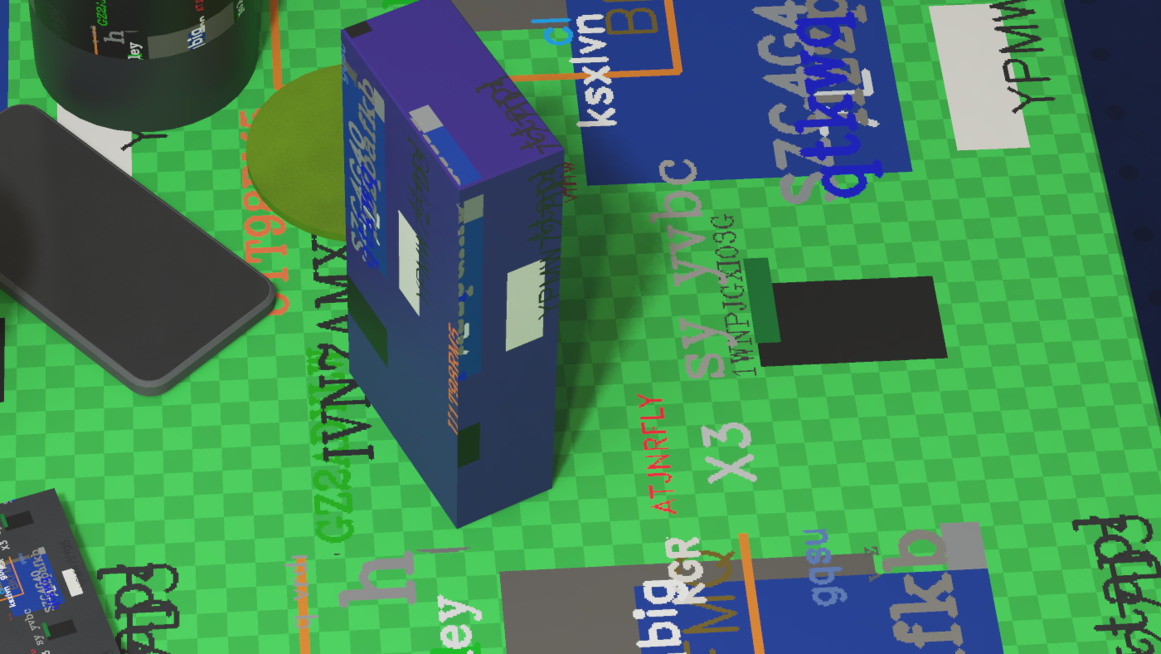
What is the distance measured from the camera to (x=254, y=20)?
1.537m

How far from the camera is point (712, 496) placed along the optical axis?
1.422m

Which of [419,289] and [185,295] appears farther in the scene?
[185,295]

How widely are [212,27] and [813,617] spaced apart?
330 mm

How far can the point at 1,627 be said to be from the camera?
1360mm

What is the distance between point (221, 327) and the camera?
1.456 metres

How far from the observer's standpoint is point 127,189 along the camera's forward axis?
4.920 feet

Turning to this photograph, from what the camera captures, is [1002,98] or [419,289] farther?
[1002,98]

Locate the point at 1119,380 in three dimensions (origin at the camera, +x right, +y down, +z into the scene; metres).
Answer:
(0.199, 0.020, 1.463)

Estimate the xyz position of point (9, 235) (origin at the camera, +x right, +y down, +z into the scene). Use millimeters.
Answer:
(-214, -34, 1483)

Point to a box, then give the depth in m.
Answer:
[451, 256], 1.304 m

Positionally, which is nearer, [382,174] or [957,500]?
[382,174]

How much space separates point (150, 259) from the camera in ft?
4.846

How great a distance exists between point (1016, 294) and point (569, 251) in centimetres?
16.9

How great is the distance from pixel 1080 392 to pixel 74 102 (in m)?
0.402

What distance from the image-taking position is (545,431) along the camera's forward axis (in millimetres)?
1394

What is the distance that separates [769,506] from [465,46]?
0.217 m

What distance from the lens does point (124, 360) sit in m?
1.445
